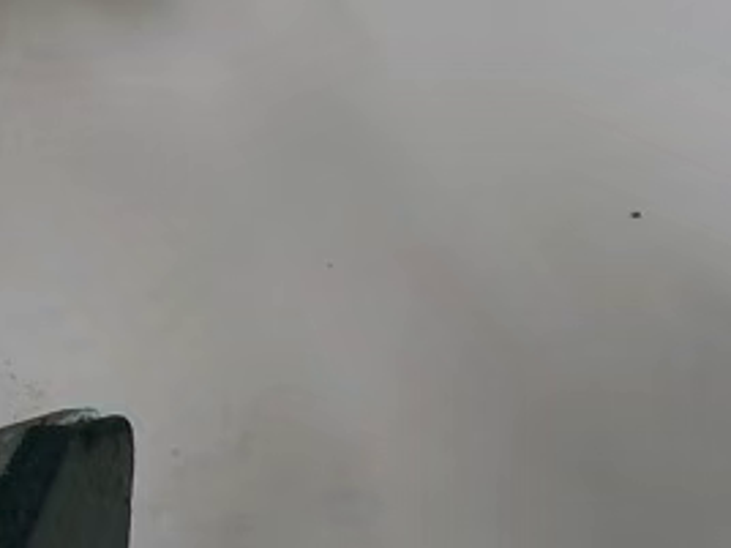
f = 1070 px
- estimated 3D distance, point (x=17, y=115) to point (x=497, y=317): 12.1 cm
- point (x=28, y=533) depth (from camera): 7.1 cm
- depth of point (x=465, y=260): 19.7 cm
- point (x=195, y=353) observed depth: 17.9 cm
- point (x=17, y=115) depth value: 24.0 cm
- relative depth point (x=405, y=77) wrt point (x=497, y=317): 6.3 cm
